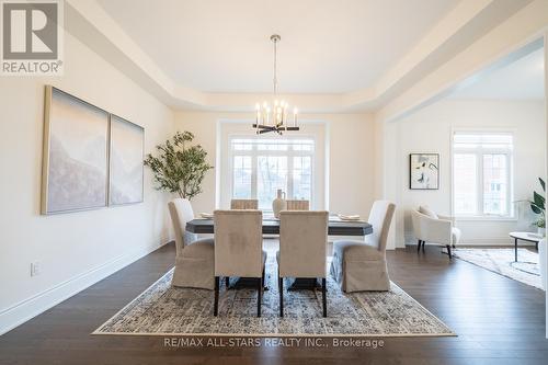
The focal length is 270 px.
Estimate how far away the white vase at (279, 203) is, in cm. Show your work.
Opposite edges: (278, 188), (278, 217)
Real size ≈ 35.6 cm
Apparent size = 217 − 188 = 29 px
Distance = focal length × real size / apparent size = 270 × 35.6 / 29 = 331.4 cm
